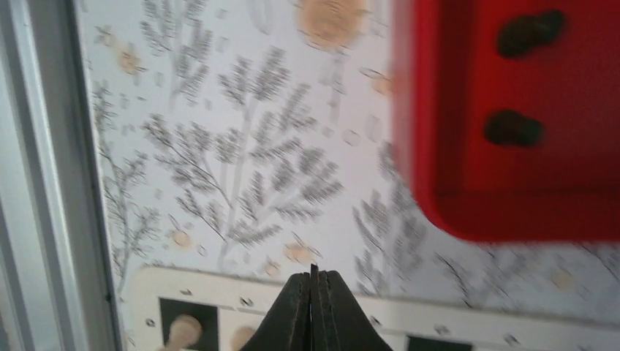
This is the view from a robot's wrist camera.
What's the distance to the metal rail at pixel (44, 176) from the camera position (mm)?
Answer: About 171 millimeters.
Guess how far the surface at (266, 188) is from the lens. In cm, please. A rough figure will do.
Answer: 16 centimeters, roughly.
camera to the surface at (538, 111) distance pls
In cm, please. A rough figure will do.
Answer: I'd say 14 centimeters.
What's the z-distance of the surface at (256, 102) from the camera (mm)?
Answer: 152 millimeters.
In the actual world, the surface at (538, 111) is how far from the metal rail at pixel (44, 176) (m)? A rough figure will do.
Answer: ~0.25 meters
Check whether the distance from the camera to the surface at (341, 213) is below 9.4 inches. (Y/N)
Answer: Y
